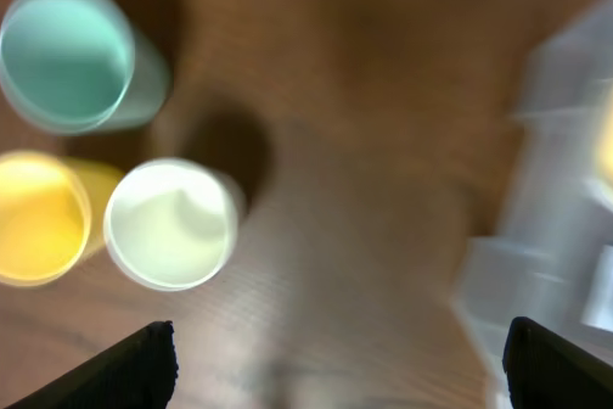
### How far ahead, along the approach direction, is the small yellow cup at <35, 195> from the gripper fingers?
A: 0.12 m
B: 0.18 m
B: 0.18 m

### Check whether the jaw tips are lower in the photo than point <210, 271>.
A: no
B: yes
B: yes

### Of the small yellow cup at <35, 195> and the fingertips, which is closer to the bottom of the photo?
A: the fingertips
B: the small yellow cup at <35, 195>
A: the fingertips

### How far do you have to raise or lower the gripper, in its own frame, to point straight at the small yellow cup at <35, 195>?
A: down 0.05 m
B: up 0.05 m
A: down 0.05 m

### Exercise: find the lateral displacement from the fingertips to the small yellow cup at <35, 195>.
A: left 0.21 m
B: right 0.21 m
A: left 0.21 m

